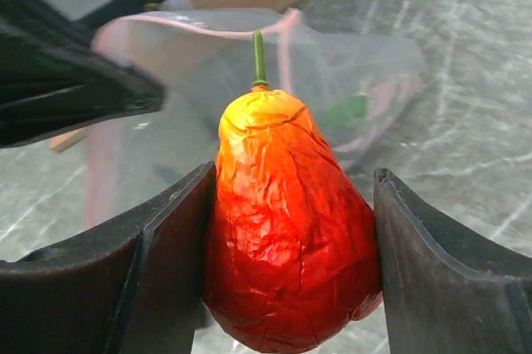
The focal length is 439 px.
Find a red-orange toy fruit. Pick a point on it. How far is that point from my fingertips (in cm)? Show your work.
Where the fingertips would meet: at (294, 176), depth ≈ 14.9 cm
Red-orange toy fruit: at (289, 263), depth ≈ 11.1 cm
Ahead = object depth - fingertip depth = 11.1 - 14.9 = -3.8 cm
Right of the fingertips ≈ 0.0 cm
Down from the fingertips ≈ 1.7 cm
Straight-line distance = √(ahead² + right² + down²) = √((-3.8)² + 0.0² + 1.7²) = 4.2 cm
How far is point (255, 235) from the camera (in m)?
0.12
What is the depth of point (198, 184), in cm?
12.3
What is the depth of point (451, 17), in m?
0.52
